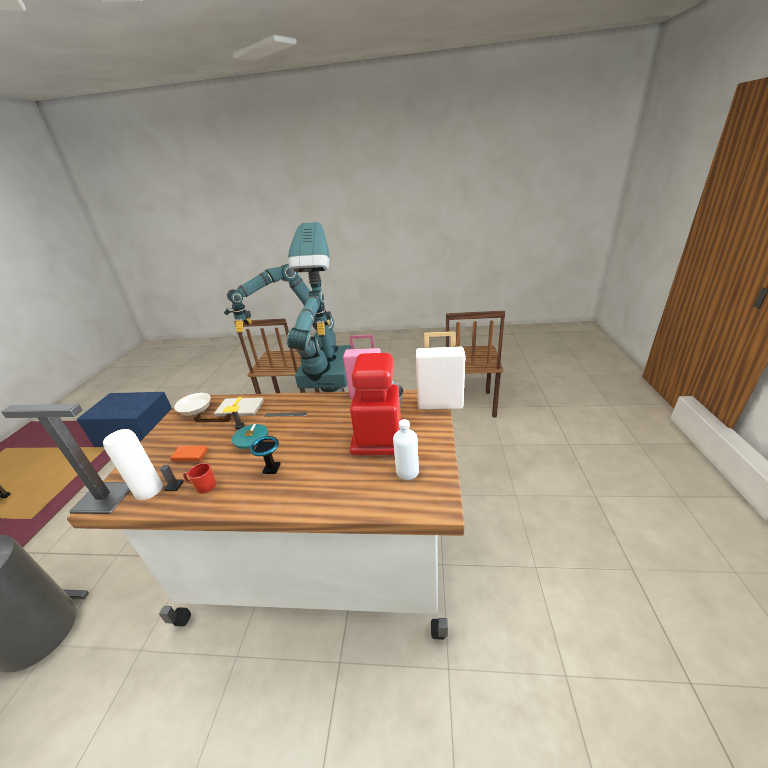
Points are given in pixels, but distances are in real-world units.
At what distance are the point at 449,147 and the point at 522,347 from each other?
87.97 inches

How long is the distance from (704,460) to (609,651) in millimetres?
1650

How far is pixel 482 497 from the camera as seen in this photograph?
8.088ft

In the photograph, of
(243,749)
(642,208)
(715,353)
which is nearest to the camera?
(243,749)

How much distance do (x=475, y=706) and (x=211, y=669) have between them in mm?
1206

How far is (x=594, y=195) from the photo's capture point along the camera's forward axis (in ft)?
12.892

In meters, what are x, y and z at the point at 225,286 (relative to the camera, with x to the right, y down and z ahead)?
(-2.045, -1.258, 4.801)

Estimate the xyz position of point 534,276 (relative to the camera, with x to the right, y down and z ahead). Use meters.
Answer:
(1.787, -1.277, 4.419)

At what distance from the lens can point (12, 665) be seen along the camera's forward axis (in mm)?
1763

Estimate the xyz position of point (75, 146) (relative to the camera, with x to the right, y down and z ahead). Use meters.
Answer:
(-3.386, -2.607, 4.084)

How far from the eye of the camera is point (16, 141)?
3701 millimetres

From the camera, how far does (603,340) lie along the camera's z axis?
13.746 ft

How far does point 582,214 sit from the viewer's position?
13.231ft

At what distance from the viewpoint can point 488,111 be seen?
362.8 centimetres

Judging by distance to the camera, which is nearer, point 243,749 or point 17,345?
point 243,749

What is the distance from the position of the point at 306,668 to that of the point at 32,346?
420.3cm

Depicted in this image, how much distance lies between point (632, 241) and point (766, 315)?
6.199ft

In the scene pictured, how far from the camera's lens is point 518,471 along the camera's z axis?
2633mm

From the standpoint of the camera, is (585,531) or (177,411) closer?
(177,411)

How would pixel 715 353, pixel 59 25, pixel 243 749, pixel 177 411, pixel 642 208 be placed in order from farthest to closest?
pixel 642 208, pixel 715 353, pixel 59 25, pixel 177 411, pixel 243 749

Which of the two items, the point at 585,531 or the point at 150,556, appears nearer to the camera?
the point at 150,556

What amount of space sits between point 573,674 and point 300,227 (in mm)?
2466

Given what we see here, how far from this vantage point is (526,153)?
3.783 metres
